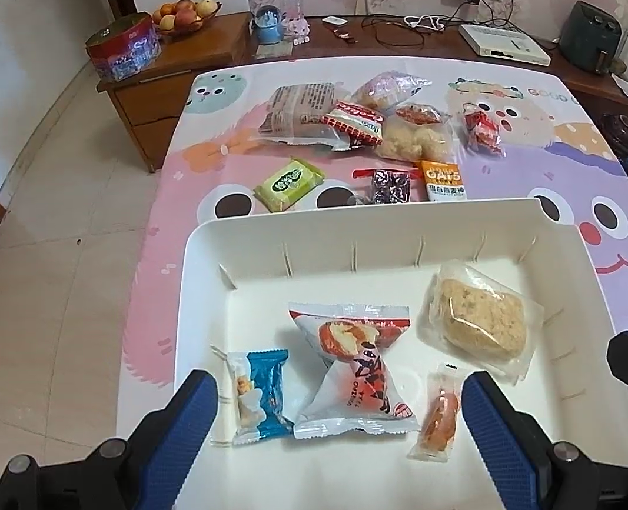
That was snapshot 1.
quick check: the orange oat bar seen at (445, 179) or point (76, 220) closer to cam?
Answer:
the orange oat bar seen at (445, 179)
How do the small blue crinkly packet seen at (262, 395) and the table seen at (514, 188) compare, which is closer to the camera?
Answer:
the small blue crinkly packet
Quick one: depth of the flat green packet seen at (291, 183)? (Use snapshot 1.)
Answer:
37.7 centimeters
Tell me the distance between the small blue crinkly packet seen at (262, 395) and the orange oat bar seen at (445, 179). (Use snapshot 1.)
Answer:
27.8 centimeters
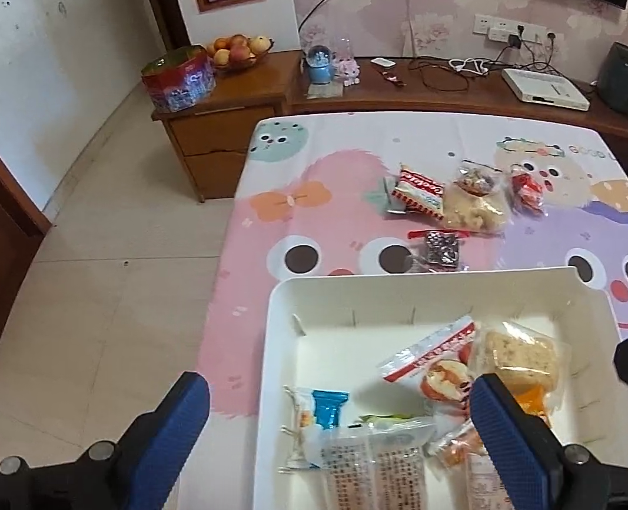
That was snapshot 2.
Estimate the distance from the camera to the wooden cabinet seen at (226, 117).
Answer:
114.5 centimeters
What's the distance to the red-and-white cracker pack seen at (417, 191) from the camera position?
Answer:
42.3 centimeters
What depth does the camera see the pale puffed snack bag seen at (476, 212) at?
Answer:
41.0 centimeters
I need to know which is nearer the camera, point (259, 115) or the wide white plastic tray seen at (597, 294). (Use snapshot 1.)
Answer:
the wide white plastic tray seen at (597, 294)
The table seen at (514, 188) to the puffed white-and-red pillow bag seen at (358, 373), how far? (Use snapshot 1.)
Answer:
30.1 centimeters
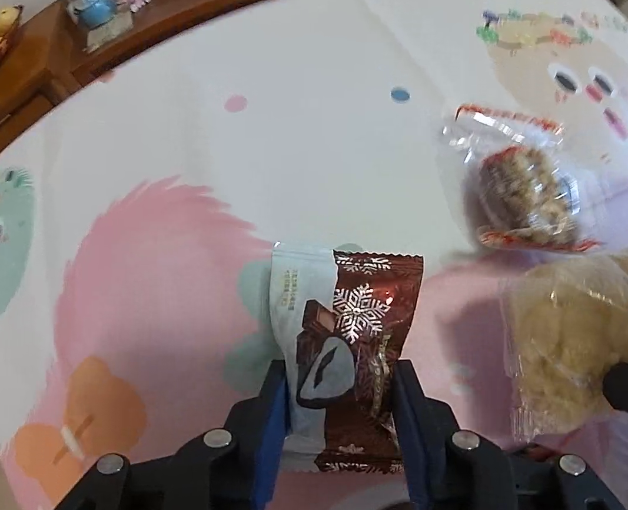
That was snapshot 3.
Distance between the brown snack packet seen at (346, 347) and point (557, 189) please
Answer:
11.0 centimeters
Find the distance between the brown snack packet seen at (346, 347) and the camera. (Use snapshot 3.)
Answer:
10.9 centimeters
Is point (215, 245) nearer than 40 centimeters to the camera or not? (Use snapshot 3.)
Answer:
yep
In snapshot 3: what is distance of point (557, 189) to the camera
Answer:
12.7 centimeters
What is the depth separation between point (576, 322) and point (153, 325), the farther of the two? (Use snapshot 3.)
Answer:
5.7 centimeters
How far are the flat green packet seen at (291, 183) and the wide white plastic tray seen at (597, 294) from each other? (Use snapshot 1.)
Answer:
30.7 centimeters
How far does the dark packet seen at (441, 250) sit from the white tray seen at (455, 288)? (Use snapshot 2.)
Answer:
8.6 centimeters
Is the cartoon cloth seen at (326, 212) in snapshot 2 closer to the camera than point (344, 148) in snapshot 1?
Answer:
nope
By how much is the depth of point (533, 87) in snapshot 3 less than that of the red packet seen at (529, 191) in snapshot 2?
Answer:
23.2 centimeters
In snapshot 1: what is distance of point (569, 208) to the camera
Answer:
35.5 centimeters
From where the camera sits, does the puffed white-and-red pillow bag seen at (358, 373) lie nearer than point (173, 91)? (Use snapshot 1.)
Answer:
yep
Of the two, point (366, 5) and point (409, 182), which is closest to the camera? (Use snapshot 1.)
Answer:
point (409, 182)
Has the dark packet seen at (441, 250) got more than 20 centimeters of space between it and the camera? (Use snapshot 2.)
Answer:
yep
